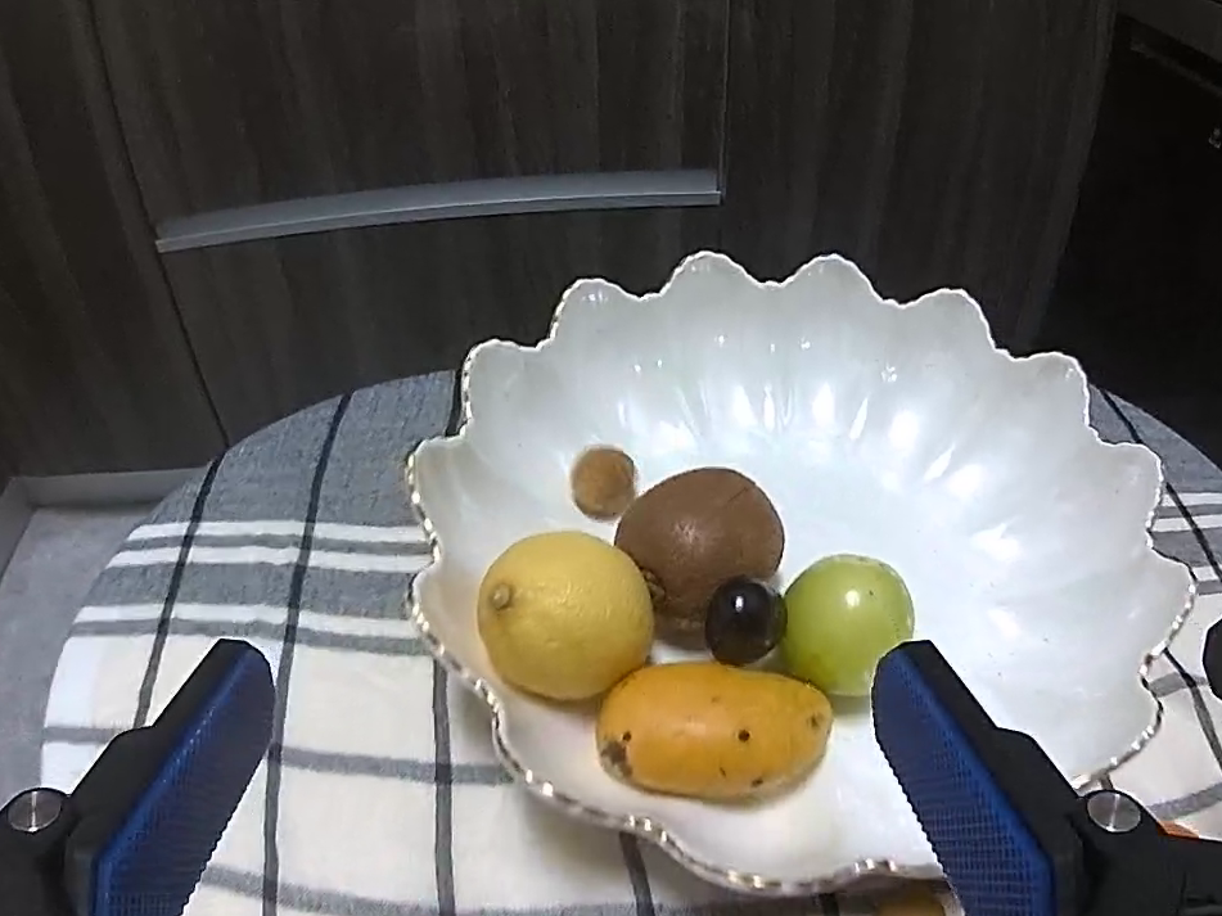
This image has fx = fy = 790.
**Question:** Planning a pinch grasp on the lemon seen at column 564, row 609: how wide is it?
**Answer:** Probably around 54 mm.

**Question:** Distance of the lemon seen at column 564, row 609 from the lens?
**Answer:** Looks like 225 mm.

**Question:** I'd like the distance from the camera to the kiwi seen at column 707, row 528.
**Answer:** Depth: 265 mm.

